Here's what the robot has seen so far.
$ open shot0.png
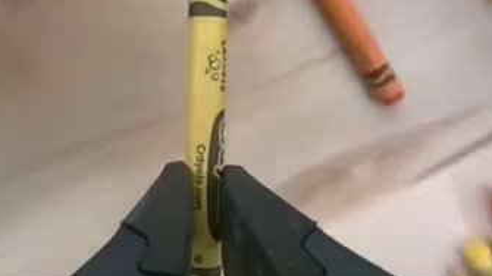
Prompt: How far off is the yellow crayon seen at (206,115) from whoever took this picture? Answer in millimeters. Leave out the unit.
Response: 100

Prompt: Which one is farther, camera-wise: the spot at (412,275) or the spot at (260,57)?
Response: spot at (412,275)

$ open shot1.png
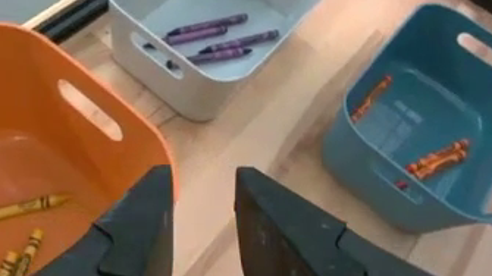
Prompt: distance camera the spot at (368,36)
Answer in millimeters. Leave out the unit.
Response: 564

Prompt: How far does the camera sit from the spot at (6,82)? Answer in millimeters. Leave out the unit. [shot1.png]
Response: 321

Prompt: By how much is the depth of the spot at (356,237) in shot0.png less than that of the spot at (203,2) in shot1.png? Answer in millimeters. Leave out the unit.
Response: 319

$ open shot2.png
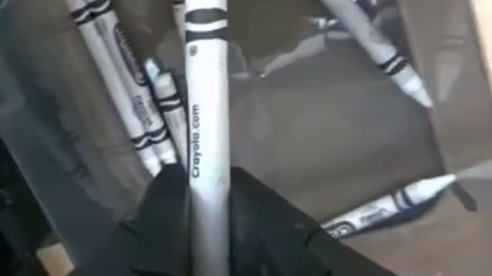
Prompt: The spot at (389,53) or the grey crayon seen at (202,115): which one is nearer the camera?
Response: grey crayon seen at (202,115)

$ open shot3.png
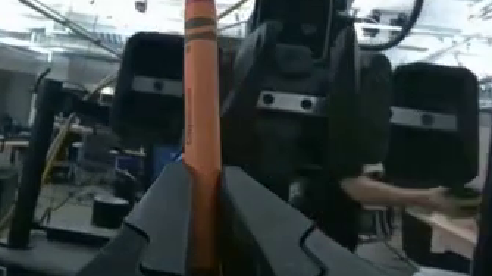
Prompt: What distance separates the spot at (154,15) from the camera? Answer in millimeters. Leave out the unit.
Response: 5312

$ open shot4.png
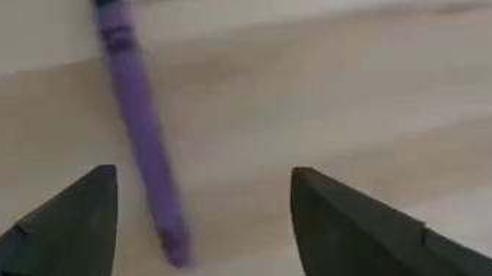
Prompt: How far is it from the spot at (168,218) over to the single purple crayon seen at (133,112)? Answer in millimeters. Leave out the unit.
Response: 37

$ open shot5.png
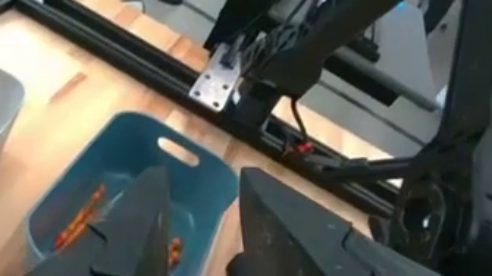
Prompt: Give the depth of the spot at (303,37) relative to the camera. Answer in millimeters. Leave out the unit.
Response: 546

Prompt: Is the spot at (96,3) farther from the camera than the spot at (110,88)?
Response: Yes.

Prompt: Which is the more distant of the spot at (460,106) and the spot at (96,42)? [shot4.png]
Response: spot at (460,106)

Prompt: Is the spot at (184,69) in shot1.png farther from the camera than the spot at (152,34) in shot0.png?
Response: Yes.

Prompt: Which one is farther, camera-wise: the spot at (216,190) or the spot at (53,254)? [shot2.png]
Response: spot at (53,254)

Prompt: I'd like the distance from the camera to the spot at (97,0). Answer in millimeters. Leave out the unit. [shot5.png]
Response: 742

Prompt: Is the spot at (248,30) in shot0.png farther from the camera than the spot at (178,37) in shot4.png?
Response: Yes.

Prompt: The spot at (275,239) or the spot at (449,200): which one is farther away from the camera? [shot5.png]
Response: spot at (449,200)

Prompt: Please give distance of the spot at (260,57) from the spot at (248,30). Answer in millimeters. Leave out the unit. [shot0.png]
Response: 10

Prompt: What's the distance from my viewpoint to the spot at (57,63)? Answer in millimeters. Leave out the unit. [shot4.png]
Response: 118

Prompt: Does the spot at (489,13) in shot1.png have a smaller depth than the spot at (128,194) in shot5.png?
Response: No.

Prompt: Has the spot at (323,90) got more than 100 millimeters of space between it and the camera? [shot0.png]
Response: Yes.

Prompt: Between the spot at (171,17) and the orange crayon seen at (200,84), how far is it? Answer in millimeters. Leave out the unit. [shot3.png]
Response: 5517

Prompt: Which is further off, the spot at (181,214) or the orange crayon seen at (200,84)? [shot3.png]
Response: orange crayon seen at (200,84)

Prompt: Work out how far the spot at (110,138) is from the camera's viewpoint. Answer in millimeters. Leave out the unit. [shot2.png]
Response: 214

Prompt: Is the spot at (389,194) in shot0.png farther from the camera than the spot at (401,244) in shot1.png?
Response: No.

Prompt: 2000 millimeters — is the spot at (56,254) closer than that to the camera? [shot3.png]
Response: Yes.

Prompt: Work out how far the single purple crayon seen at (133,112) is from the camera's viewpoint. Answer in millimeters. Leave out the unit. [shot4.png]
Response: 129

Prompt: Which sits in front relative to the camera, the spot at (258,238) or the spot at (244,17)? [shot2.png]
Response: spot at (258,238)

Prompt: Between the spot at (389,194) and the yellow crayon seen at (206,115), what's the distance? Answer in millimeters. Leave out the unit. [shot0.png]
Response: 107

